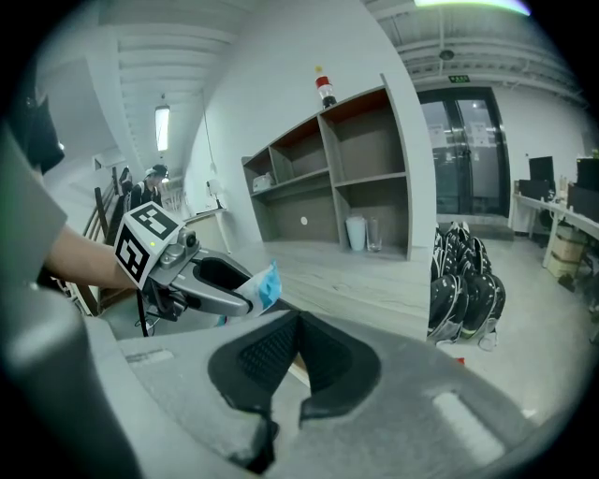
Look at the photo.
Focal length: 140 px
How far from the camera would you say the spot at (396, 330) is?
1. 116 mm
2. 207 mm
2. 207 mm
When you look at this photo, can you tell me which of the two, the spot at (183, 191) or the spot at (343, 163), is positioned farther away from the camera that took it?
1. the spot at (343, 163)
2. the spot at (183, 191)
2. the spot at (183, 191)
Tell me the distance from the camera to the spot at (337, 181).
1. 272 mm
2. 514 mm
3. 76 mm
4. 144 mm
2. 514 mm
